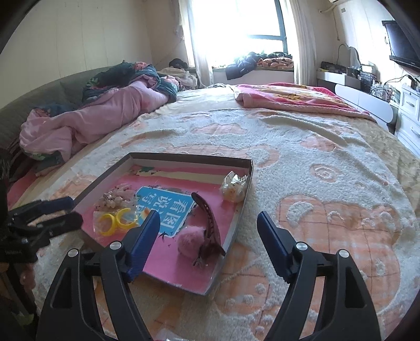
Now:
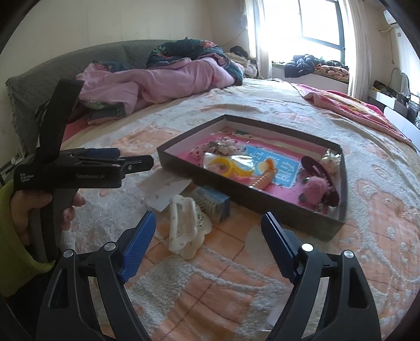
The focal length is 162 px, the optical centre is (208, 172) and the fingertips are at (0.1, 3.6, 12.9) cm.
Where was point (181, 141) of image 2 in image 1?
[88, 195]
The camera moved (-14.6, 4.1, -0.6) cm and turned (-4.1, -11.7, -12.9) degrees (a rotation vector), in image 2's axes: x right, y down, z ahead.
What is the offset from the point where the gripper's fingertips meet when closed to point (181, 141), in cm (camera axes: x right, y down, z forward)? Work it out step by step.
Match in image 1: (88, 195)
Lens distortion: too large to triangulate
Estimated depth ≈ 31.7 cm
Right of the camera ≈ -5.4 cm
Down from the camera ≈ -6.2 cm
From the fingertips = (right, down, depth) - fingertips = (-5.4, -6.2, 31.7) - (0.1, 3.6, 12.9) = (-5.5, -9.8, 18.8) cm
Is that point where the fingertips would close? no
